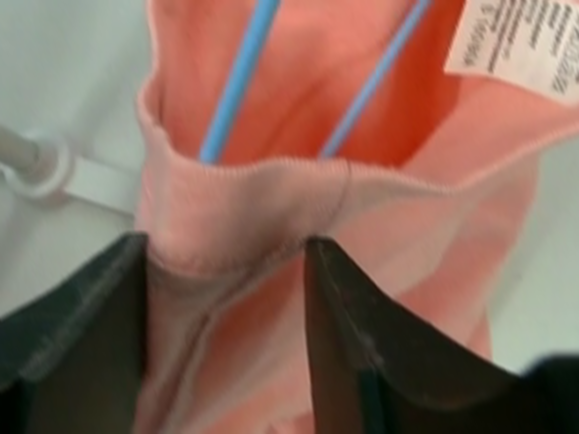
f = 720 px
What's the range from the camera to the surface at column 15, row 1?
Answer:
roughly 60.3 centimetres
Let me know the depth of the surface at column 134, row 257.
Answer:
roughly 13.2 centimetres
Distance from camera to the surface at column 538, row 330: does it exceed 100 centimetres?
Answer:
no
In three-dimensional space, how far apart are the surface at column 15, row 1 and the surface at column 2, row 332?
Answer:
roughly 58.6 centimetres
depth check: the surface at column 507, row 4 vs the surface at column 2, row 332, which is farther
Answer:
the surface at column 507, row 4
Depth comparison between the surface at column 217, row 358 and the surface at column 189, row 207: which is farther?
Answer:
the surface at column 217, row 358
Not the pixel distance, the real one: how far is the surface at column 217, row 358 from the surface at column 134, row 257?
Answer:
roughly 3.7 centimetres
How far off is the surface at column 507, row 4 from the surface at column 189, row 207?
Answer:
roughly 11.4 centimetres
